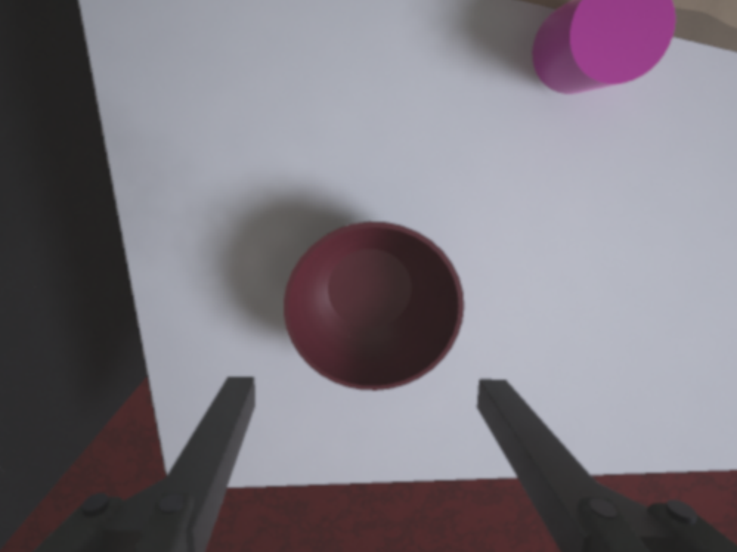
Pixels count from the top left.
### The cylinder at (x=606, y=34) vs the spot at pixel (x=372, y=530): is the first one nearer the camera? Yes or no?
yes

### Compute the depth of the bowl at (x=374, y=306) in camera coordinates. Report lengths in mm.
268 mm

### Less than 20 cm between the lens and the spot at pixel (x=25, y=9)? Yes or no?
no

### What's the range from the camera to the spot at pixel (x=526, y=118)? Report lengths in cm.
24.3 cm

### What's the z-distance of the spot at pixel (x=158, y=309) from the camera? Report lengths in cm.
26.4 cm

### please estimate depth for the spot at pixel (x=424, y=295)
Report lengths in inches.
10.3 in

